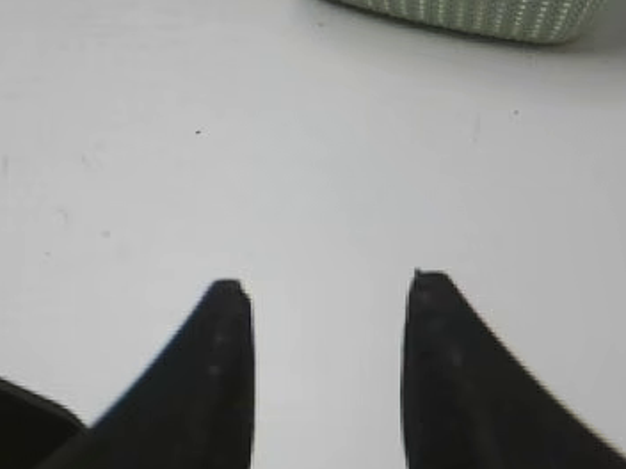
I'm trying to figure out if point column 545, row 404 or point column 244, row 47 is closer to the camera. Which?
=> Point column 545, row 404
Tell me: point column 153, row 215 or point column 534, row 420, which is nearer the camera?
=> Point column 534, row 420
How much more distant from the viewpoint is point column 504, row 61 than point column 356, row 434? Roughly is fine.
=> 114 mm
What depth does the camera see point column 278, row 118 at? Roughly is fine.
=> 444 mm
